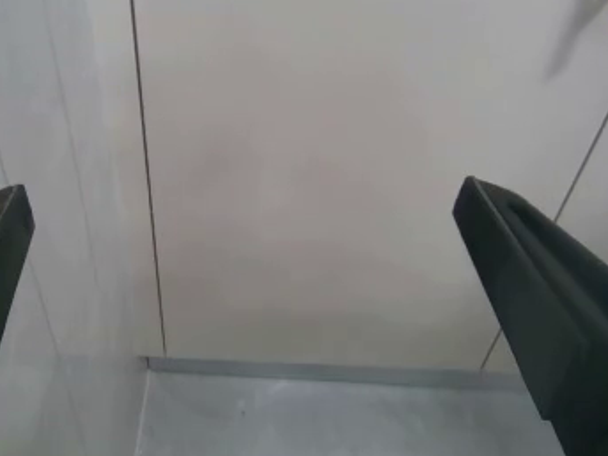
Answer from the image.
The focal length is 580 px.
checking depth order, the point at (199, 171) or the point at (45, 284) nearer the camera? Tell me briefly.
The point at (45, 284) is nearer the lens.
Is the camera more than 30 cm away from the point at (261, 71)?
yes
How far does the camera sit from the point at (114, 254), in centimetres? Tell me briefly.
It's roughly 59.2 cm from the lens.
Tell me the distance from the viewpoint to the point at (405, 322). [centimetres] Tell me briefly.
76.0 cm.
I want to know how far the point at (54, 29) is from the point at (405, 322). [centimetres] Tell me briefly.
Close to 54.5 cm.
